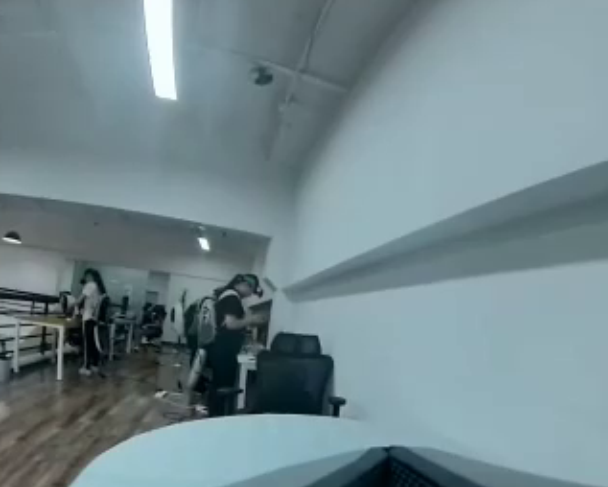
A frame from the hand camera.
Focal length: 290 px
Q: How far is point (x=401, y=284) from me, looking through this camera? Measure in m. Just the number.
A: 1.3
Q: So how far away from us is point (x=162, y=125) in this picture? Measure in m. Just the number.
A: 3.5
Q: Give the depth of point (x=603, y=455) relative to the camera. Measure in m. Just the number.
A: 0.3
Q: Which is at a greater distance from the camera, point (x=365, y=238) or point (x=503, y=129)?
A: point (x=365, y=238)
